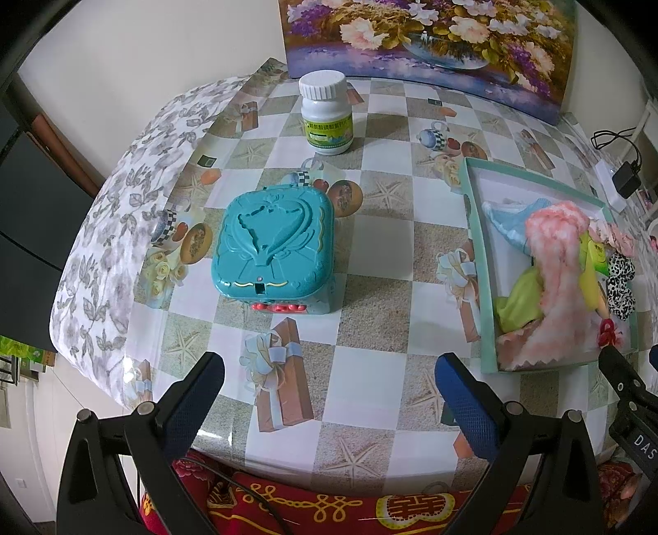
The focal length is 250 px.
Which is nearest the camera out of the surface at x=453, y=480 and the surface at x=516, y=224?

the surface at x=453, y=480

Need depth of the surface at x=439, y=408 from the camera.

179 millimetres

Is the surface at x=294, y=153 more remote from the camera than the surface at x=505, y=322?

yes

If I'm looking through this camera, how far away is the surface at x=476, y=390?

74 millimetres

